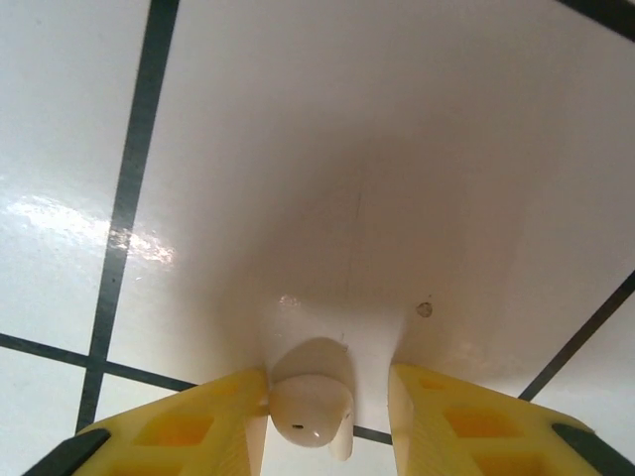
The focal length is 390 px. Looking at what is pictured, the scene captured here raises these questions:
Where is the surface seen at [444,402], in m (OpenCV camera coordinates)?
(0.023, 0.029, 0.070)

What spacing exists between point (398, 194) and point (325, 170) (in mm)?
14

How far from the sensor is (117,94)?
6.1cm

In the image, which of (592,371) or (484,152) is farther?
(592,371)

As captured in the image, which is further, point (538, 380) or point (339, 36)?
point (538, 380)

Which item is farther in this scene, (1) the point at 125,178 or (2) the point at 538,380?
(2) the point at 538,380

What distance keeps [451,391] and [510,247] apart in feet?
0.098

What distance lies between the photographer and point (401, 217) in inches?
2.85

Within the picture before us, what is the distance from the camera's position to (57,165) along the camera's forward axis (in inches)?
2.62

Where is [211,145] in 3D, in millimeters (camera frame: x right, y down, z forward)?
(-18, -16, 65)

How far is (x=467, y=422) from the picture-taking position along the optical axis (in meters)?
0.070

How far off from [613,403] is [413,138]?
0.089 meters

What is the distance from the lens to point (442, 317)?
84 millimetres

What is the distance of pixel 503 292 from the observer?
0.081 metres

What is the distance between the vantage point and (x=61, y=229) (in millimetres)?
72

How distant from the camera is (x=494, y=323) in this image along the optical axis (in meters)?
0.085

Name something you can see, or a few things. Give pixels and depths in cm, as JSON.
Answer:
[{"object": "earbud", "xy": [309, 409], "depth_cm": 8.3}, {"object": "worktop", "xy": [397, 149], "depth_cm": 6.6}]

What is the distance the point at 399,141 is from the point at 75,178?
0.056 meters
